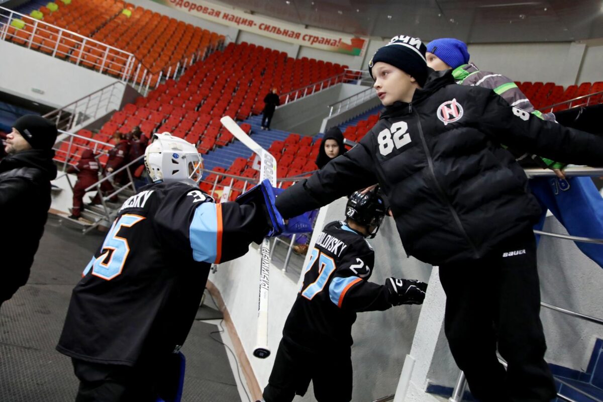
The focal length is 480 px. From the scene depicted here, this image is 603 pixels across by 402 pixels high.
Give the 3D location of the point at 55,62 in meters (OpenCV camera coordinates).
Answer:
(-6.82, -3.84, 13.20)

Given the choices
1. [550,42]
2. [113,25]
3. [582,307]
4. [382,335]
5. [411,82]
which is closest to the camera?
[411,82]

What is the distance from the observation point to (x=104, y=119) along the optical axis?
13.0 metres

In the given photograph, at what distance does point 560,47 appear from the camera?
13.7 meters

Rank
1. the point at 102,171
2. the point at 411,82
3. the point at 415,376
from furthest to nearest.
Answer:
the point at 102,171 > the point at 415,376 > the point at 411,82

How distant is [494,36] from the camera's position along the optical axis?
14383 mm

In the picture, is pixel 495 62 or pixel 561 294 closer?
pixel 561 294

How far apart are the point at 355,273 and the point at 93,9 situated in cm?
1837

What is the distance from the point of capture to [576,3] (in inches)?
431

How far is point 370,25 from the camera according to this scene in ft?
54.4

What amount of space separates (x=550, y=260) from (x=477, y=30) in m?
13.5

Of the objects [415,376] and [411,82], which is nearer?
[411,82]

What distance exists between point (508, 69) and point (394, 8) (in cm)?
398

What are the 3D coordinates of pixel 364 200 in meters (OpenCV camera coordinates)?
(0.35, 0.00, 2.66)

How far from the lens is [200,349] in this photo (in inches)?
177

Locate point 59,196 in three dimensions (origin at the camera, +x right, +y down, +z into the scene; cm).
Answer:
(-510, -9, 1005)

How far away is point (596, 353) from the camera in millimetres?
2434

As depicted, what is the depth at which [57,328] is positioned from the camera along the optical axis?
13.1 feet

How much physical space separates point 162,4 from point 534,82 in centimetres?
1441

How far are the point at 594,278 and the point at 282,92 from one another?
14012 mm

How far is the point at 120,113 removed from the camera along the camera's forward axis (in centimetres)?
1284

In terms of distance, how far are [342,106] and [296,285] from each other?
12.8m

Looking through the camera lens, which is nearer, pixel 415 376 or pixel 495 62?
pixel 415 376
